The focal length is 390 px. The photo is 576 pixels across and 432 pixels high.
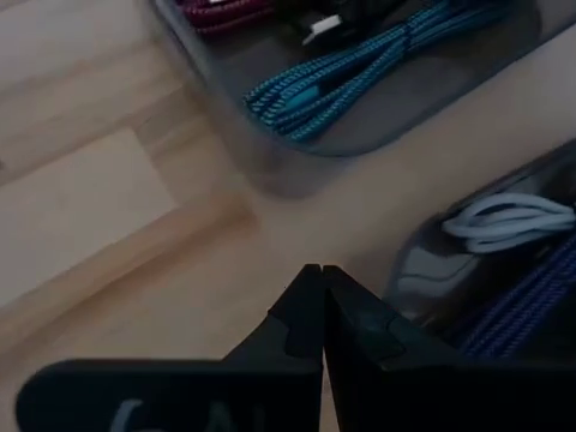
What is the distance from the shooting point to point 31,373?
14.7cm

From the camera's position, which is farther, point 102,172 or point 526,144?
point 526,144

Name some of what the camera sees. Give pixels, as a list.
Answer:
- white cable (508,221)
- teal cable (369,66)
- maroon cable (221,12)
- purple cable (574,259)

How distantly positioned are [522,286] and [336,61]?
11.7 cm

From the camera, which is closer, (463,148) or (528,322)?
(528,322)

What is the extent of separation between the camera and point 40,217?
6.20 inches

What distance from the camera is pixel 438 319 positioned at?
0.163 metres

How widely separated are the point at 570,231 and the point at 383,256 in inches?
2.91

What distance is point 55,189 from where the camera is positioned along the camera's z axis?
160 millimetres

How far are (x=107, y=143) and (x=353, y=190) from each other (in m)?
0.110

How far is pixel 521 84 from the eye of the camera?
20.0 cm

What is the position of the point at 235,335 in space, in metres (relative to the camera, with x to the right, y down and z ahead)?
(-0.022, 0.049, 0.160)

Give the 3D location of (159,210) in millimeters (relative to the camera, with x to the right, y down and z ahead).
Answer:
(-55, -2, 164)

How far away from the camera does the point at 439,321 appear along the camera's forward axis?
0.163m

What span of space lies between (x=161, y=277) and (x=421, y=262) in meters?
0.113

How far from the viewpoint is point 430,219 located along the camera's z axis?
17.9cm

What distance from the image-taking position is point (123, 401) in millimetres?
34

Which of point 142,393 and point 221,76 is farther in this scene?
point 221,76
